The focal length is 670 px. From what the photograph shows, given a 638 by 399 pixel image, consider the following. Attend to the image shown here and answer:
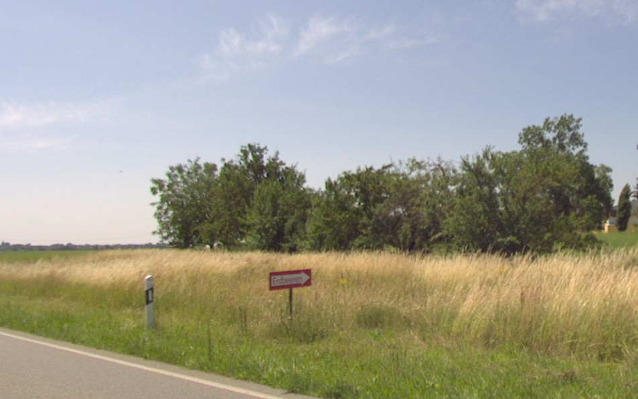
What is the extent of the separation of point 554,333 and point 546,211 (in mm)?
12848

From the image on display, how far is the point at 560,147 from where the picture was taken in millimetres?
70756

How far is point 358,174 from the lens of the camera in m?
29.8

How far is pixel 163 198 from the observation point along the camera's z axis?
5525cm

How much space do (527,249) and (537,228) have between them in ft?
9.76

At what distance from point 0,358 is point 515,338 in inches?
285

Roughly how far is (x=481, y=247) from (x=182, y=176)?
38774mm

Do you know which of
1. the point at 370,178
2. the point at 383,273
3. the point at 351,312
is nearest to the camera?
the point at 351,312

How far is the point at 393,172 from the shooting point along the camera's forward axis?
2985 centimetres

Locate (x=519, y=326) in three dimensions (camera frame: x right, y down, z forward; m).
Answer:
(2.87, 1.76, 9.19)

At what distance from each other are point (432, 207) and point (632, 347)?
56.4 feet

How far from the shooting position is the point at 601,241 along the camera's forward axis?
21796mm

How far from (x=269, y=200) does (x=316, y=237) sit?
9.27 m

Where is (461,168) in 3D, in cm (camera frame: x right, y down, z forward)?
(467, -100, 2154)

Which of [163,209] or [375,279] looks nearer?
[375,279]

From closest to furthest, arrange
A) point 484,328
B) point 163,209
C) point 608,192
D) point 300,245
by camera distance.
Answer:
point 484,328 → point 300,245 → point 163,209 → point 608,192

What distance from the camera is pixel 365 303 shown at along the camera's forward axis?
1357 centimetres

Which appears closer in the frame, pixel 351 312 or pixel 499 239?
pixel 351 312

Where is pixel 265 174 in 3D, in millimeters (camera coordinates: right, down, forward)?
(-3428, -1624, 46794)

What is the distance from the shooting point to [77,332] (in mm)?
12340

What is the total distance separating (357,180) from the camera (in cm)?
2990

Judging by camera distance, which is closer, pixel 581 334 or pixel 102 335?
pixel 581 334

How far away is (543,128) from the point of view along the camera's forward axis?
72.4 metres
